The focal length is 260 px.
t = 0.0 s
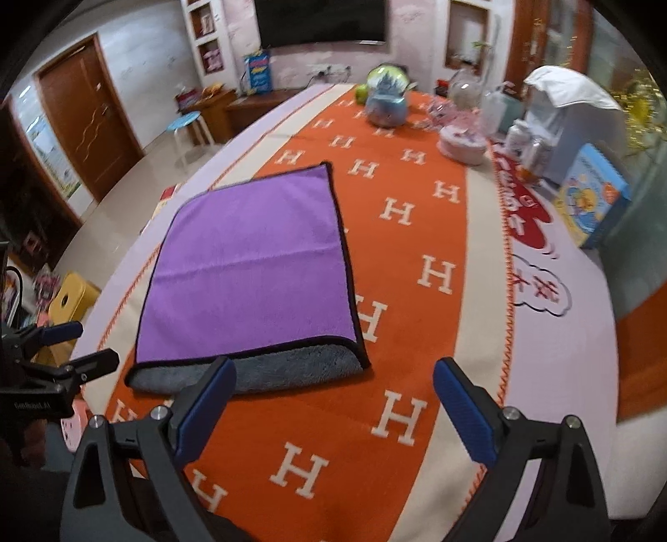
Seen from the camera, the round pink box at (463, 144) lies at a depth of 39 cm.
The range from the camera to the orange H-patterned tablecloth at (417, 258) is 31 cm.
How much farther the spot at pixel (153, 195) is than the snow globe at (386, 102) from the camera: 128 cm.
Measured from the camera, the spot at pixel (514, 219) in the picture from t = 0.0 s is 35 cm away.
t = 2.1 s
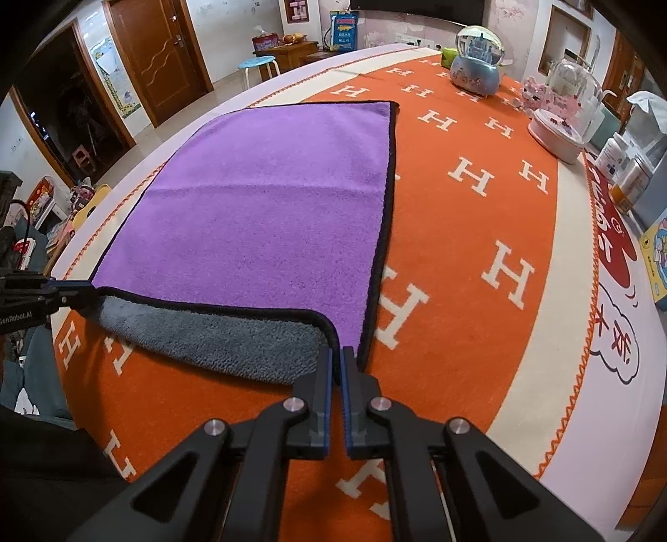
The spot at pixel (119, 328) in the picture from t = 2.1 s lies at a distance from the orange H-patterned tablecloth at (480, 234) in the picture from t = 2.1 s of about 32 cm.
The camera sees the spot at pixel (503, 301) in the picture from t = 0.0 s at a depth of 27 cm.
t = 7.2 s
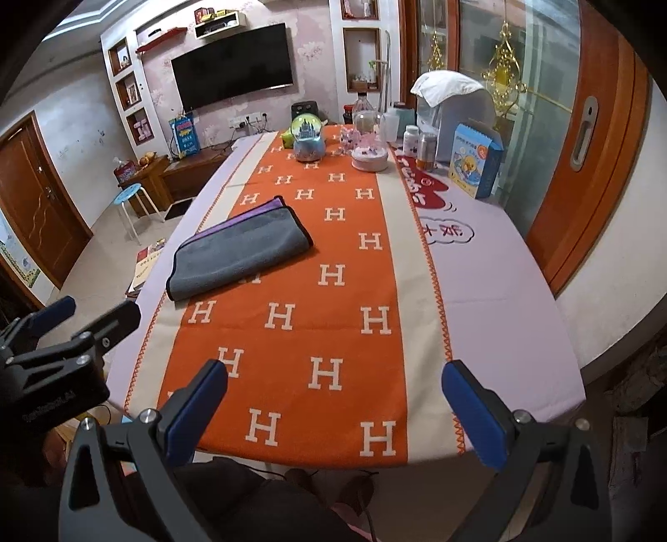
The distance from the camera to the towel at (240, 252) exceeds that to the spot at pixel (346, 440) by 20 cm.
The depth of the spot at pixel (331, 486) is 77 cm.
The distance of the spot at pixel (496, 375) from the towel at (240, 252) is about 50 cm.
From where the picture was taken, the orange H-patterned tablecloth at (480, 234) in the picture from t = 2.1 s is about 19 cm away.
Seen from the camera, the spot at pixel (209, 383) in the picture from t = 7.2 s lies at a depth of 9 cm.
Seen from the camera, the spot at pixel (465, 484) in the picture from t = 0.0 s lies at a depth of 17 cm.
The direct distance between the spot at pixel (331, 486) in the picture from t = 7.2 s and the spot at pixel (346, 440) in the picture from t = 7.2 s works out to 77 cm.
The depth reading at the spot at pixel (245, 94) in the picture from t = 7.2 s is 173 cm.
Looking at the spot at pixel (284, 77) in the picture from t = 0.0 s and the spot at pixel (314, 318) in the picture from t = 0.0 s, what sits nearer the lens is the spot at pixel (314, 318) in the picture from t = 0.0 s.
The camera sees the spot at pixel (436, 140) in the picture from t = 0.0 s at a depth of 48 cm.
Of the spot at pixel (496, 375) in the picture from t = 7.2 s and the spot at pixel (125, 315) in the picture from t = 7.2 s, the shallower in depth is the spot at pixel (125, 315) in the picture from t = 7.2 s.
